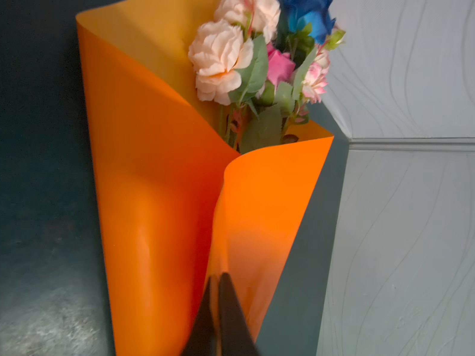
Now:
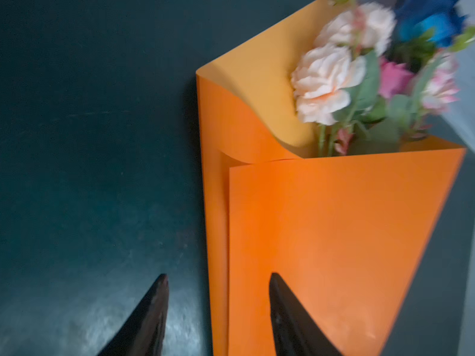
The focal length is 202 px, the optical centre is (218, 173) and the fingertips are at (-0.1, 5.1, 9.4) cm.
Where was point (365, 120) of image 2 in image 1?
[258, 103]
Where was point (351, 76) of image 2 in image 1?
[241, 58]
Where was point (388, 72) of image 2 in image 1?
[275, 59]
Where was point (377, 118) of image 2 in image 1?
[269, 102]
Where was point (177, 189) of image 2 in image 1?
[38, 175]
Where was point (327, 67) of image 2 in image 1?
[219, 44]
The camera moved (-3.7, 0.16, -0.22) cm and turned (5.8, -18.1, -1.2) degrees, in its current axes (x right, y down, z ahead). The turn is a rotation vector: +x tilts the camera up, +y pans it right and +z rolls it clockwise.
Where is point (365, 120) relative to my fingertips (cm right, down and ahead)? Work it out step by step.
Same point in image 1: (258, 103)
Lens distortion: small
Corrected for the turn = (258, 103) rotated by (-5.8, 18.1, 1.2) degrees = (330, 120)
Shift in x = 330 - 365 = -35 px
Pixels from centre = 330 - 218 = 112 px
Depth = (focal length * move right - pixels from centre * move ahead) / shift = (202 * (-3.7) - 112 * (-0.22)) / (-35) = (-747.4 - (-24.64)) / (-35) = -722.76 / (-35) = 20.7 cm
Right of the camera ~ 15.2 cm
Down from the camera ~ -5.1 cm
From the fingertips = (right, down, depth) - fingertips = (15.2, -5.1, 20.7) - (-0.1, 5.1, 9.4) = (15.3, -10.2, 11.3) cm
Between the fingers? no
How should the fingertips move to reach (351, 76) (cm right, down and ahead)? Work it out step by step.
Same point in image 1: (241, 58)
Lens distortion: small
Corrected for the turn = (241, 58) rotated by (-5.8, 18.1, 1.2) degrees = (310, 76)
Shift in x = 310 - 351 = -41 px
Pixels from centre = 310 - 218 = 92 px
Depth = (focal length * move right - pixels from centre * move ahead) / shift = (202 * (-3.7) - 92 * (-0.22)) / (-41) = (-747.4 - (-20.24)) / (-41) = -727.16 / (-41) = 17.7 cm
Right of the camera ~ 11.7 cm
Down from the camera ~ -8.0 cm
From the fingertips = (right, down, depth) - fingertips = (11.7, -8.0, 17.7) - (-0.1, 5.1, 9.4) = (11.8, -13.1, 8.3) cm
Between the fingers? no
